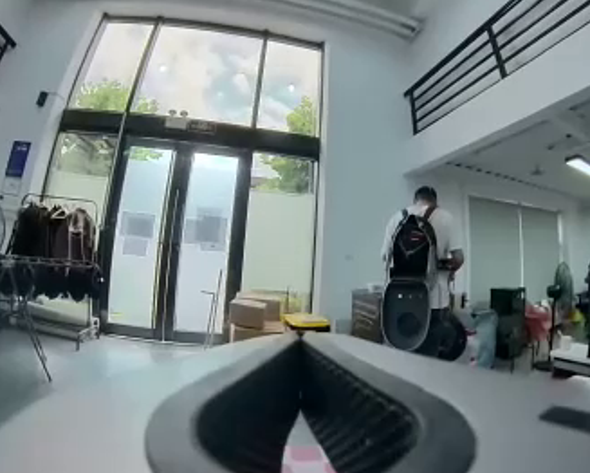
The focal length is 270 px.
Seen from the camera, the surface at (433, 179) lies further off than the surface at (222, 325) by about 0.51 metres.
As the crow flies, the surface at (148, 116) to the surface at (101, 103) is 0.77 metres.
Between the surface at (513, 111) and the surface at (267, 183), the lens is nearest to the surface at (513, 111).
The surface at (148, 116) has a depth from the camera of 3.00 metres.
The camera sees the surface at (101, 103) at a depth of 2.93 metres.
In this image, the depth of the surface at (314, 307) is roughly 3.31 metres.
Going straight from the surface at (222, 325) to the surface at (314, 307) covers 1.11 metres.
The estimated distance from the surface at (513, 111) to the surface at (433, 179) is 1.76 metres.
